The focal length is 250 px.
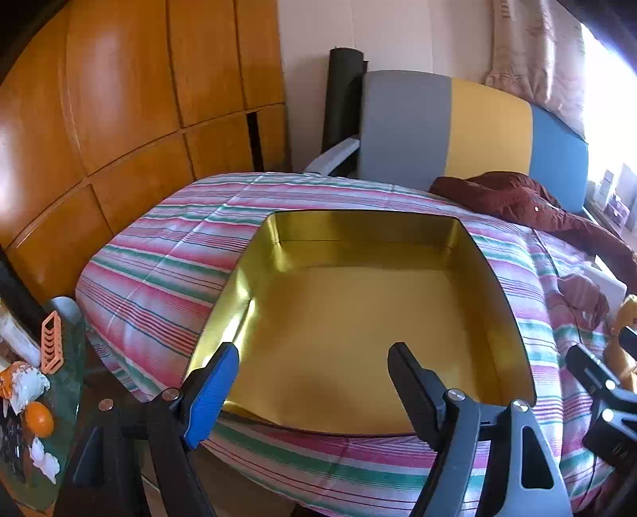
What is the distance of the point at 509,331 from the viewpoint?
170 mm

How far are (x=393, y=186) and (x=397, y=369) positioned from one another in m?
0.486

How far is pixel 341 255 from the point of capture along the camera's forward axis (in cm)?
32.8

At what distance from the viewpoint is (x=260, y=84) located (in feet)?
2.943

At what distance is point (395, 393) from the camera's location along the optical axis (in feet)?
0.623

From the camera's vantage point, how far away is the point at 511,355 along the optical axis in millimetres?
161

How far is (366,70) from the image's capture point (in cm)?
81.4

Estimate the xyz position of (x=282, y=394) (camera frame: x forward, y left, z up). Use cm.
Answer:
(19.7, 2.7, -10.3)

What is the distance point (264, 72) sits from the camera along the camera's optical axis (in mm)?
884

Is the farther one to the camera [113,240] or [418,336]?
[113,240]

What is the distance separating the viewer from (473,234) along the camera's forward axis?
1.147 feet

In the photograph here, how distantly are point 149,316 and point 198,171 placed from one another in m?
0.720

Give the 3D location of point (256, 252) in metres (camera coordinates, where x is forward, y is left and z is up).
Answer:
(0.294, 0.069, 0.032)

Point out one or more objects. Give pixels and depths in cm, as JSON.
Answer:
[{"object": "gold tin box", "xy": [358, 326], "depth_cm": 24.6}]

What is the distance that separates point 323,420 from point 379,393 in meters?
0.054

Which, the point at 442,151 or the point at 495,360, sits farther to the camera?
the point at 442,151

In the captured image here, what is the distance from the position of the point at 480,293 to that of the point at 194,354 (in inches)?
11.78

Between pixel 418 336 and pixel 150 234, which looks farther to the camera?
pixel 150 234
